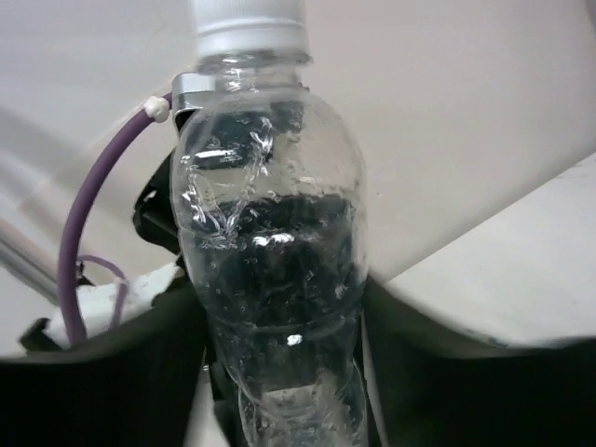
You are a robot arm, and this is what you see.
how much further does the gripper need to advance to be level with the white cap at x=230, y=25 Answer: 2.4 cm
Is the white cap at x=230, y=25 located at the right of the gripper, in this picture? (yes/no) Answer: no
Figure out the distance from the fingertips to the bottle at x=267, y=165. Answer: 6.2 cm
